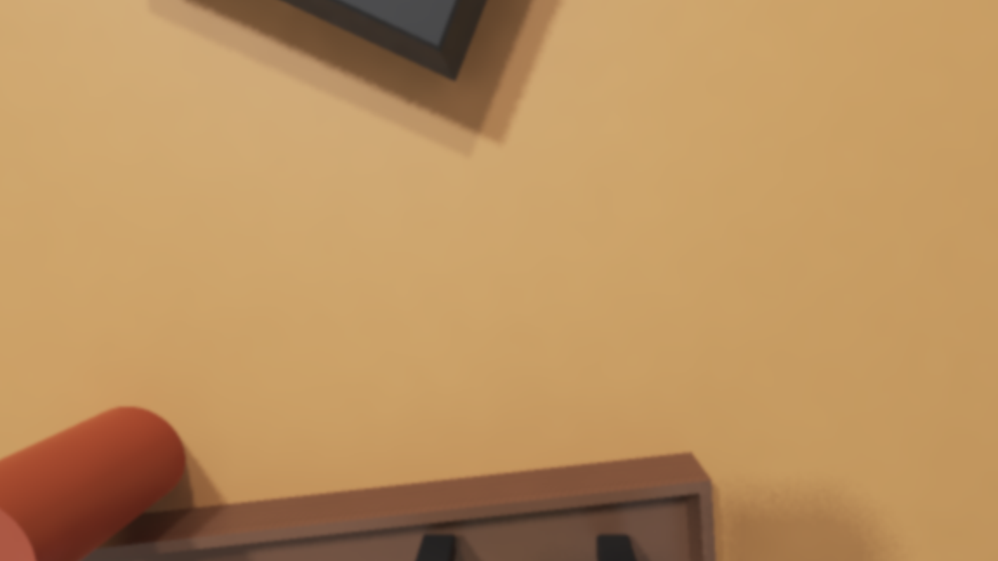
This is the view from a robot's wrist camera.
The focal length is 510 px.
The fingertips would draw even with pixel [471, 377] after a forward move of 0.3 in.
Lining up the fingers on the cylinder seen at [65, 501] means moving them 4.2 in left and 1.4 in up.
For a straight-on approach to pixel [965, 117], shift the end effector 4.8 in right and 5.0 in up.
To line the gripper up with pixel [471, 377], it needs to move 0.7 in left.
